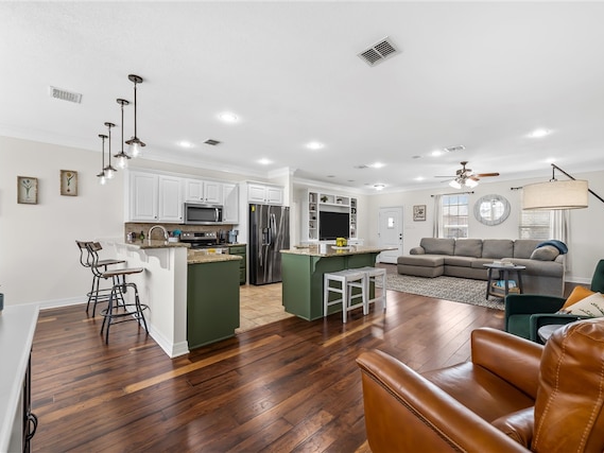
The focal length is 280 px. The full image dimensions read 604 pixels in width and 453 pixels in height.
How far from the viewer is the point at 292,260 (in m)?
3.90

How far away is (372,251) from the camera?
4.26 meters

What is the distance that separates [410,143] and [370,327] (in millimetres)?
2897

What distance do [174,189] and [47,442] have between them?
4.13 meters

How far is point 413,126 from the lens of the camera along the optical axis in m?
3.73

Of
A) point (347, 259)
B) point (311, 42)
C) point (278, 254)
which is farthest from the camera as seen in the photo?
point (278, 254)

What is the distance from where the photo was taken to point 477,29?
189 centimetres

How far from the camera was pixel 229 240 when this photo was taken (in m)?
6.17

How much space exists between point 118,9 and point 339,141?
3.15m

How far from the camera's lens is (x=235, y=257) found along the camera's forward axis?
10.0 feet

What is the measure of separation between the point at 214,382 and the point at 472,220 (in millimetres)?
7658

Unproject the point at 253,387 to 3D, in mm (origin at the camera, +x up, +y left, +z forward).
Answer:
(-1207, 359, 2145)

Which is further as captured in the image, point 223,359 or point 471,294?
point 471,294

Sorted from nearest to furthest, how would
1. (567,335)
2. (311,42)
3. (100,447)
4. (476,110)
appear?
(567,335)
(100,447)
(311,42)
(476,110)

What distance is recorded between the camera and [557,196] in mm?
2311

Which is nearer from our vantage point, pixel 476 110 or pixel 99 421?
pixel 99 421

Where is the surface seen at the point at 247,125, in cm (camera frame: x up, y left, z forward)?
(133, 70, 379)

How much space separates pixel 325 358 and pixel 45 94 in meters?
3.81

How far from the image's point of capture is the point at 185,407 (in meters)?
1.92

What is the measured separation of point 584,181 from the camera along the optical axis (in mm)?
2279

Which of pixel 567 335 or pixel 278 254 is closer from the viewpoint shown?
pixel 567 335

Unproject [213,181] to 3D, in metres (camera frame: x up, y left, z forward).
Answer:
(0.89, 1.74, 5.75)

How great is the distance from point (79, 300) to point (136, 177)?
2.07 m
